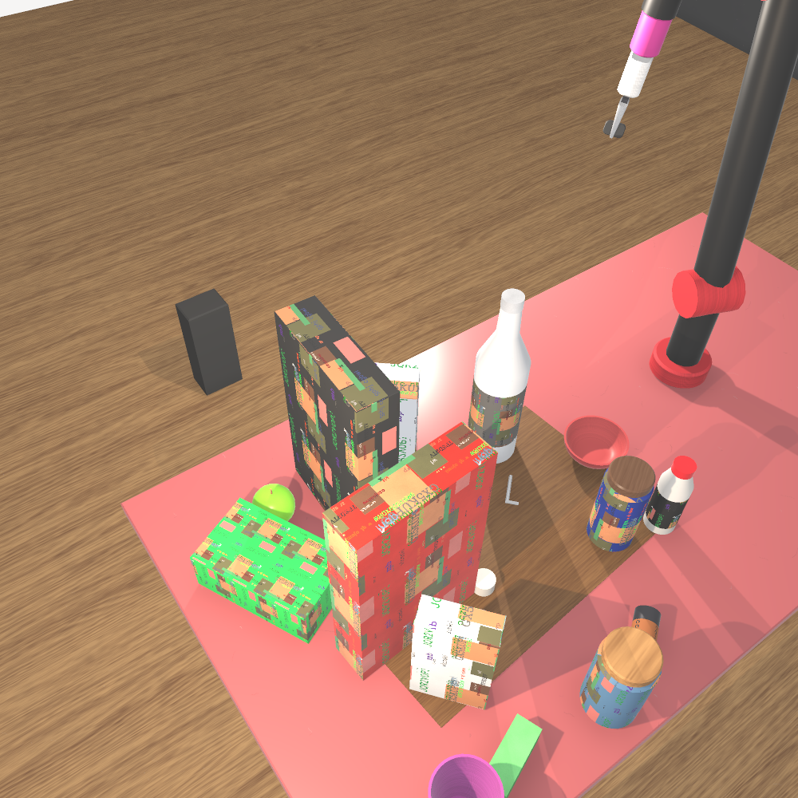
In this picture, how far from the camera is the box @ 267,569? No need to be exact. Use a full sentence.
The estimated depth of the box @ 267,569 from the camera is 101 cm.
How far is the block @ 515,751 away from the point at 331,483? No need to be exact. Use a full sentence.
The real-world distance between the block @ 515,751 and the point at 331,483 is approximately 39 cm.
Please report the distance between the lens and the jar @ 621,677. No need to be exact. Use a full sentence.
The jar @ 621,677 has a depth from the camera of 86 cm.
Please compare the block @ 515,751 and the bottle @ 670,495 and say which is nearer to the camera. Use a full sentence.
The block @ 515,751 and the bottle @ 670,495 differ in depth, and the closer of them is the block.
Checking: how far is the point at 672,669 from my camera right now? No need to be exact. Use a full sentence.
Measured from the camera, the point at 672,669 is 100 cm away.
